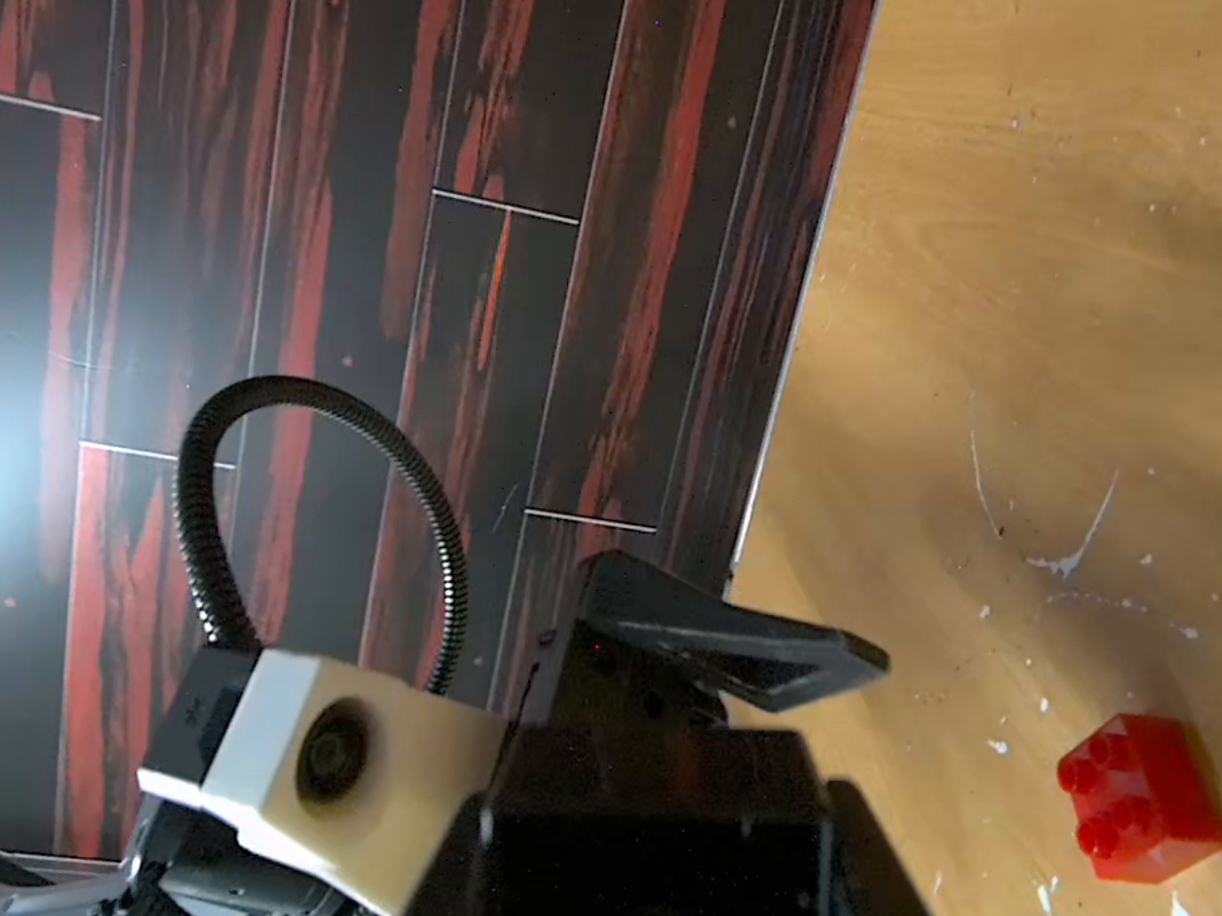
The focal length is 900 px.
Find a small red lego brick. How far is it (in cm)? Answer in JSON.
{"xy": [1153, 831], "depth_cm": 23.5}
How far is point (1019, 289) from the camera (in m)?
0.363
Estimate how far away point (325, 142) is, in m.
0.654
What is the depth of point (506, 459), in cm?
72.6
